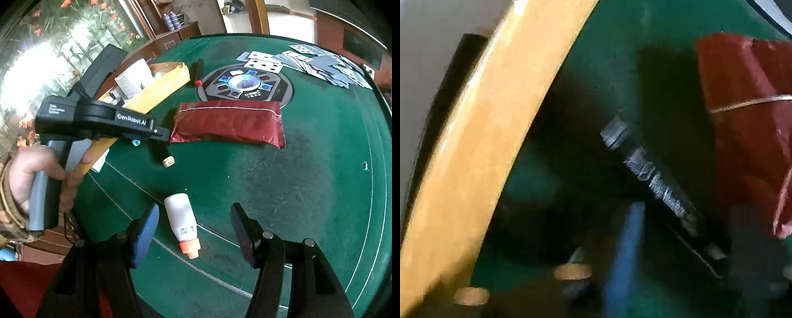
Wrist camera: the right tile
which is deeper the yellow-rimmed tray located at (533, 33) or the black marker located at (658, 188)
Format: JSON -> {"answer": "black marker"}
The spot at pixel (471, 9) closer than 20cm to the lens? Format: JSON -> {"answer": true}
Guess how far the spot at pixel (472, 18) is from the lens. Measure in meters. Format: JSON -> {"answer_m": 0.135}
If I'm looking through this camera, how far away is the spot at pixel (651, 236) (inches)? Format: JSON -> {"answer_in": 5.1}
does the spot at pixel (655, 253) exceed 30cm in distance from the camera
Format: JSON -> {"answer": false}
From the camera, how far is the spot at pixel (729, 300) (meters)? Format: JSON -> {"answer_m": 0.125}
